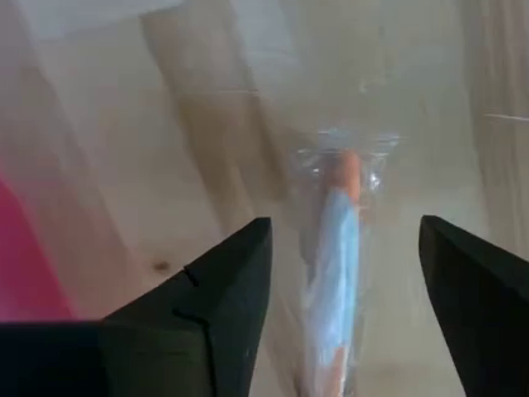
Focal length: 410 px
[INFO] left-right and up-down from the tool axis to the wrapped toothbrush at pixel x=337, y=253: 0.004 meters to the left and 0.012 meters down
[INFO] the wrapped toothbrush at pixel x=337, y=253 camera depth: 0.124 meters
